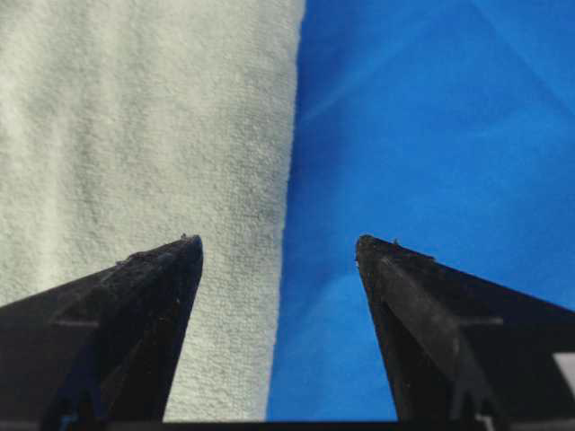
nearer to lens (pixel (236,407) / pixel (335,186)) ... Pixel (236,407).
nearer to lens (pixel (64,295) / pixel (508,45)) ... Pixel (64,295).
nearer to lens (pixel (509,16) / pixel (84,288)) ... Pixel (84,288).
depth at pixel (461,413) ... 9.5 cm.
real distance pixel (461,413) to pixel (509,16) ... 26.1 cm.
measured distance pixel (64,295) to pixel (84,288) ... 0.5 cm.
